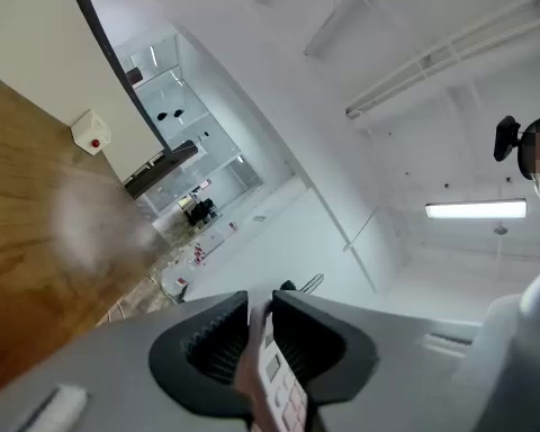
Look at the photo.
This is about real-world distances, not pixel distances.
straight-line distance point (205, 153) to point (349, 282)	3.66 metres
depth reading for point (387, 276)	2.68 metres
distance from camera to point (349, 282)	2.32 metres
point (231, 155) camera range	3.58 metres
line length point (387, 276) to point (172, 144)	4.98 metres
